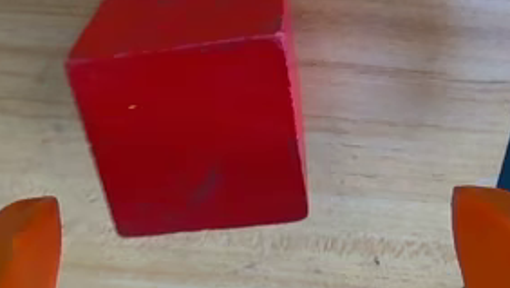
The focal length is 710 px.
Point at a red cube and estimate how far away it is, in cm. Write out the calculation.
Pixel: (181, 66)
Edge pixels: (84, 120), (298, 92)
Size in pixels = sqrt((298 - 84)**2 + (120 - 92)**2) = 216 px
Real size ~ 3.9 cm
Depth = focal length * real size / size in pixels = 710 * 3.9 / 216 = 12.8 cm
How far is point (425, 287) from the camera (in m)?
0.199
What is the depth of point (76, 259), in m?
0.204
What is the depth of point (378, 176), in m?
0.181
